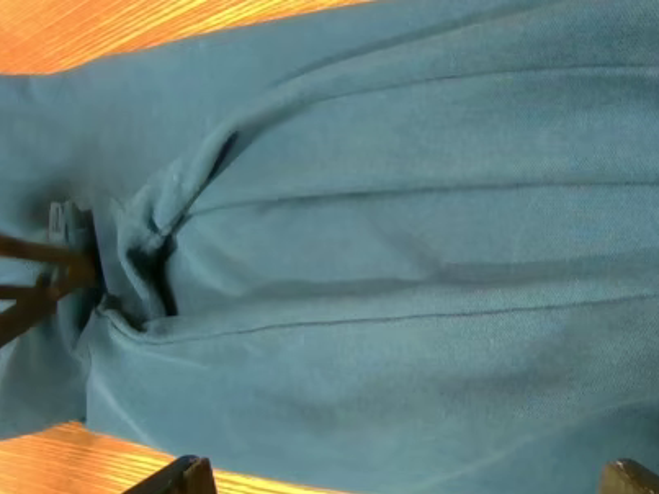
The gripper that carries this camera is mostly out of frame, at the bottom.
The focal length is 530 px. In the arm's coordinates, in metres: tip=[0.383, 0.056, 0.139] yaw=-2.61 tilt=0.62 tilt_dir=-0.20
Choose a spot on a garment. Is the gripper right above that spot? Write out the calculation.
Garment: at (512, 238)
Spot straight below the gripper: (571, 364)
Offset right in the image ≈ -0.027 m
Offset up in the image ≈ 0.055 m
Image right, in the arm's axes = (cos(yaw), sin(yaw)) = (cos(-2.61), sin(-2.61)) = (-0.862, -0.507)
Image up, in the arm's axes = (-sin(yaw), cos(yaw)) = (0.507, -0.862)
Move = offset right × image right + offset up × image up = -0.027 × (-0.862, -0.507) + 0.055 × (0.507, -0.862) = (0.051, -0.034) m
Goal = tip + move = (0.383, 0.056) + (0.051, -0.034) = (0.434, 0.022) m
Distance to move = √(0.051² + (-0.034)²) = 0.061 m
Lined up (within 0.02 m)? 0.061 ≥ 0.02, so no
